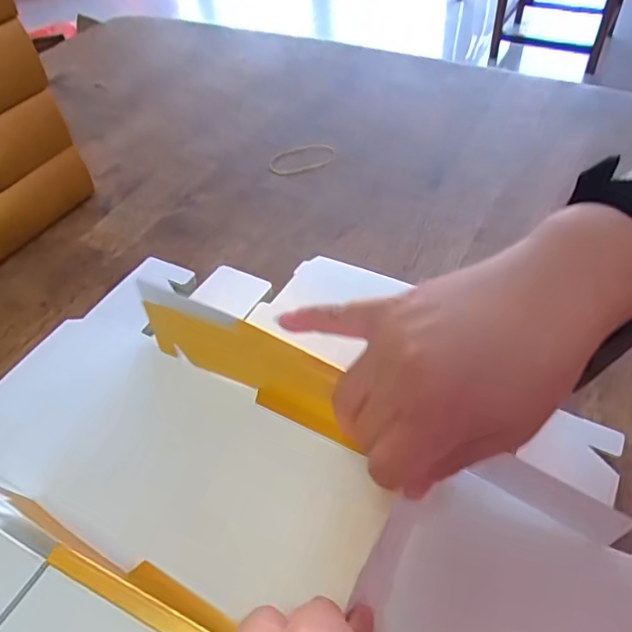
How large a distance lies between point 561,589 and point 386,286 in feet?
0.69

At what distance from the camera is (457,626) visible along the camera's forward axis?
0.789ft

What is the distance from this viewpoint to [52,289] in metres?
0.43

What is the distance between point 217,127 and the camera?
571mm

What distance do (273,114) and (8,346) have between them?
0.34 meters

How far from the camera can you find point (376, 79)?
0.58m

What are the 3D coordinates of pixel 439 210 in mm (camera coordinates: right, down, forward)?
(105, -91, 459)

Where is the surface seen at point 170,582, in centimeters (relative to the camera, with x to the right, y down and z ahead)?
(-7.1, 12.9, 26.0)

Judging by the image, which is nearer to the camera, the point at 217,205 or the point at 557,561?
the point at 557,561

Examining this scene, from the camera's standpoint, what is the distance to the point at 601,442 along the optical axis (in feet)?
0.95

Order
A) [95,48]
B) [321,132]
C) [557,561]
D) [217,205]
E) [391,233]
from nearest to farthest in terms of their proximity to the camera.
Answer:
[557,561]
[391,233]
[217,205]
[321,132]
[95,48]

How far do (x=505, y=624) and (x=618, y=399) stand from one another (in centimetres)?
15.8

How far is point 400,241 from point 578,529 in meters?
0.24

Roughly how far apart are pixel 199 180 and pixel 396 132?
0.641 ft

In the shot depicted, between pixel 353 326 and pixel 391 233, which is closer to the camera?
pixel 353 326

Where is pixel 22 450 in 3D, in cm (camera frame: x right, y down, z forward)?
(-17.4, 8.0, 31.9)

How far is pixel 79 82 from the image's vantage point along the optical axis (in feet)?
2.18

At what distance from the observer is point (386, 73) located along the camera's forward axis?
23.35 inches

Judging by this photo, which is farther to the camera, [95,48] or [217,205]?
[95,48]

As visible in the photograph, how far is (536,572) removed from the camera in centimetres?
24.6

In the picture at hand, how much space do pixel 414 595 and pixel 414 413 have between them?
97 millimetres

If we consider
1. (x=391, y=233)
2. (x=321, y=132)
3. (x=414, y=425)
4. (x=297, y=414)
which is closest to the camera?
(x=414, y=425)

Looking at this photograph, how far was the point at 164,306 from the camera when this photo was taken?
312mm
